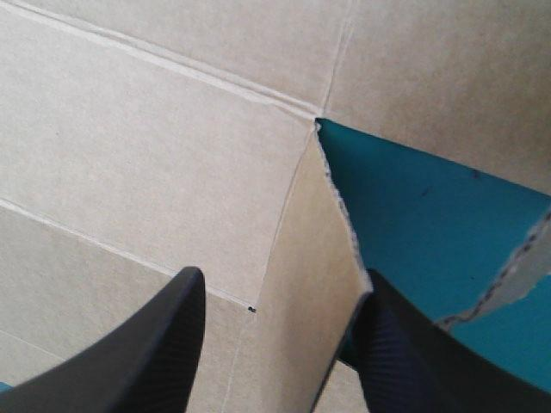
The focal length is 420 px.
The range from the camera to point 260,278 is 0.21 m.
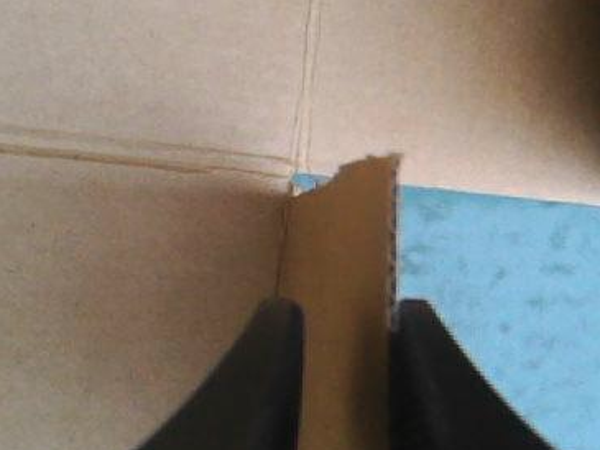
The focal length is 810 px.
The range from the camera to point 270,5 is 0.19 m.
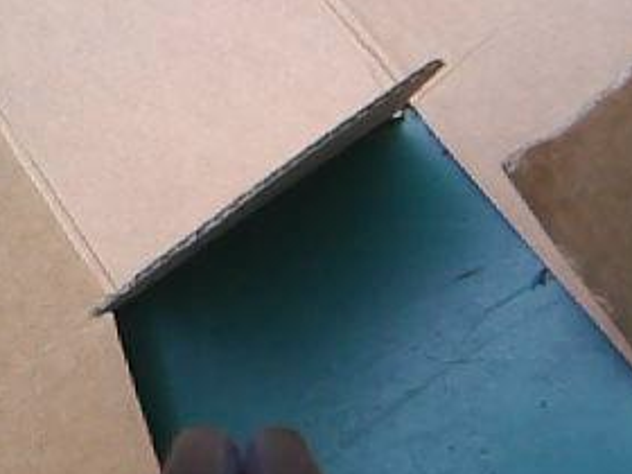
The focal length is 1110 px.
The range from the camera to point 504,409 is 0.29 m.
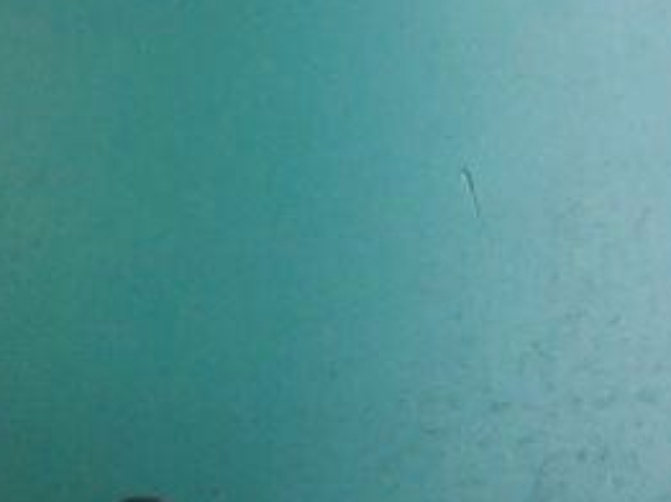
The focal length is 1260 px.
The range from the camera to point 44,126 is 0.43 m.
